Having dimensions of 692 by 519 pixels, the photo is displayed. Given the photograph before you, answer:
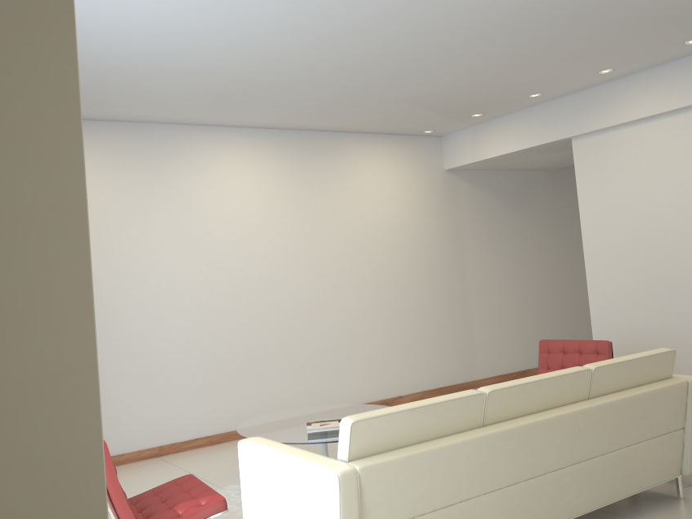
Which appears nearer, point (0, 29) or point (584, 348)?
point (0, 29)

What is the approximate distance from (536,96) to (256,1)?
391 centimetres

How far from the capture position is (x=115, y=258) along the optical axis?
22.1 ft

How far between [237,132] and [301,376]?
266 centimetres

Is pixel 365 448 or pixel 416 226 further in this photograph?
pixel 416 226

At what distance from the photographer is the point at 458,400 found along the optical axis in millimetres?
3342

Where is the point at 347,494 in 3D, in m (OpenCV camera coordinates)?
(0.01, 0.94, 2.93)

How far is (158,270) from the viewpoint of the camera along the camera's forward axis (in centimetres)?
696

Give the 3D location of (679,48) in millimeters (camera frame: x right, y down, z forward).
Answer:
(2815, -1783, 5964)

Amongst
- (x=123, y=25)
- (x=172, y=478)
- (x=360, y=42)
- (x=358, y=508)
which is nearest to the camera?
(x=358, y=508)

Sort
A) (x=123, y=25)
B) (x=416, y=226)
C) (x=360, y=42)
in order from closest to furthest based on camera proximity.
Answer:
(x=123, y=25) → (x=360, y=42) → (x=416, y=226)

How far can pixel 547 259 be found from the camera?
32.6 ft

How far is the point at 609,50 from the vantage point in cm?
587

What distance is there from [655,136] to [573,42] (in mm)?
1644

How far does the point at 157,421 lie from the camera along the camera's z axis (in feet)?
22.5

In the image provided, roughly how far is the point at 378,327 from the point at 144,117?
346 cm

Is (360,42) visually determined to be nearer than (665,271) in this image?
Yes

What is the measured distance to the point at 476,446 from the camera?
3.32 metres

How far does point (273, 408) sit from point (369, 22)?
168 inches

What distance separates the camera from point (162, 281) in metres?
6.97

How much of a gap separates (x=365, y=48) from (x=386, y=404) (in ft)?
14.4

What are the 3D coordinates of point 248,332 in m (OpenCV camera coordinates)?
(-0.99, 0.75, 7.42)

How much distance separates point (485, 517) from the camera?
3.42 metres
